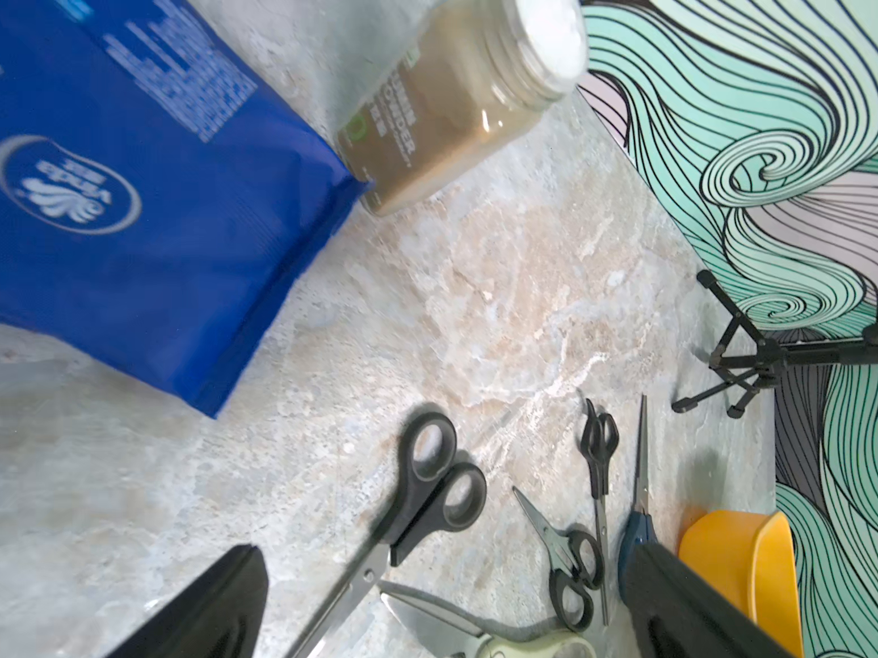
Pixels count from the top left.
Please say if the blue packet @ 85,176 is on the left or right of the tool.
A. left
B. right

A. left

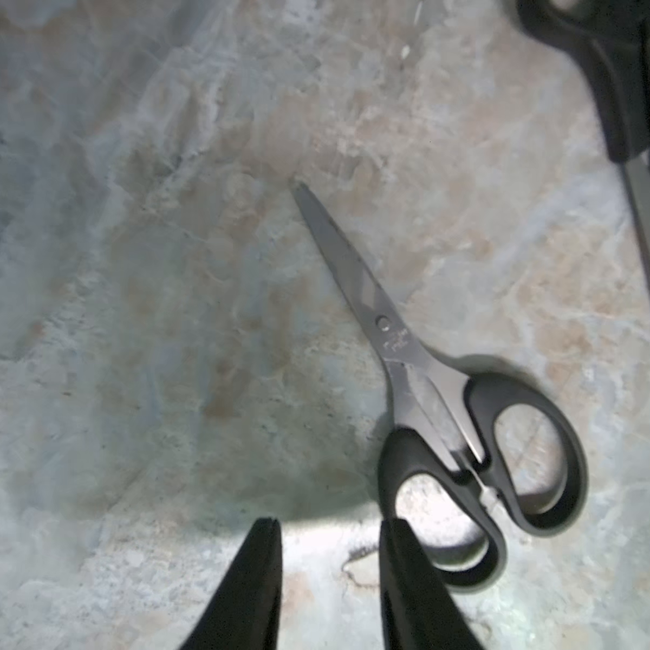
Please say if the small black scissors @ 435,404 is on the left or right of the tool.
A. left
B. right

B. right

